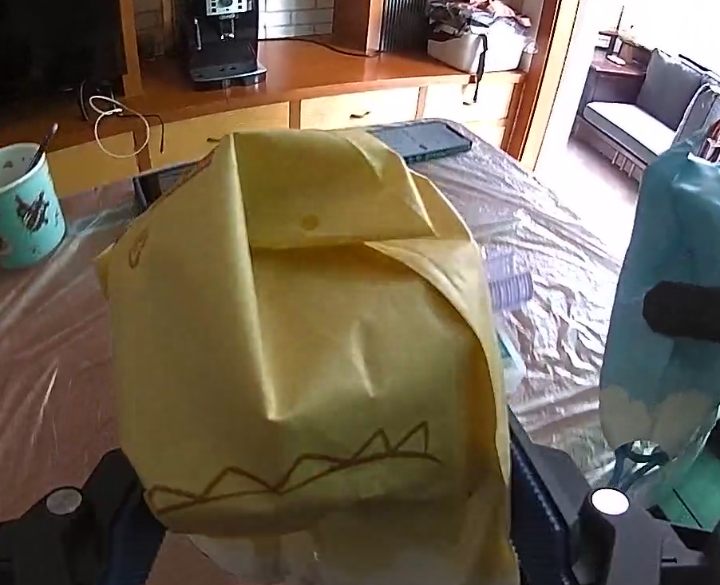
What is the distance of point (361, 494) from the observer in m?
0.07

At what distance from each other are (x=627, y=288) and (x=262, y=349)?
0.16 meters

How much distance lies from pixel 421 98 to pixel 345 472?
1.68 metres

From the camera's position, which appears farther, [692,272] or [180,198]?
[692,272]

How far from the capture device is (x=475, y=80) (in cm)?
162.0

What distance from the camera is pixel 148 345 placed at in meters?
0.07

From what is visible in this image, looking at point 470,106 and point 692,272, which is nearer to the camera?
point 692,272

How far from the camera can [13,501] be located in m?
0.22

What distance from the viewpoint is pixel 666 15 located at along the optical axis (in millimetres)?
2288

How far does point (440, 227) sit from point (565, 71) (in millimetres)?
1973

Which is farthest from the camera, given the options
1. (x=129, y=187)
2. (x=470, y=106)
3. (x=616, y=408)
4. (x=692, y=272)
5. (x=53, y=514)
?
(x=470, y=106)

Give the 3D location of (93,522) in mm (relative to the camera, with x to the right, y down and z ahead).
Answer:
(-44, 39, 67)

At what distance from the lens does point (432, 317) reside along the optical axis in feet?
0.25

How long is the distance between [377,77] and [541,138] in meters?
0.80

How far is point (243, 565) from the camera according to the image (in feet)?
0.30

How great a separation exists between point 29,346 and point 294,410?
33.0cm

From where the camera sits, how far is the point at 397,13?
164.0 cm

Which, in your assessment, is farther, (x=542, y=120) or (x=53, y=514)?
(x=542, y=120)

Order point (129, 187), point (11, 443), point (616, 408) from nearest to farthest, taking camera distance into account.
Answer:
1. point (616, 408)
2. point (11, 443)
3. point (129, 187)

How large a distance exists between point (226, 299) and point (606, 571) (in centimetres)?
6.9

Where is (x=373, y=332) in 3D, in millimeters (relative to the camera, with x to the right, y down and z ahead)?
(2, 6, 73)

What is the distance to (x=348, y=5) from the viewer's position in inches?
64.58

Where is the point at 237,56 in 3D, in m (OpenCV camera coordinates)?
(-0.362, -0.711, 1.321)
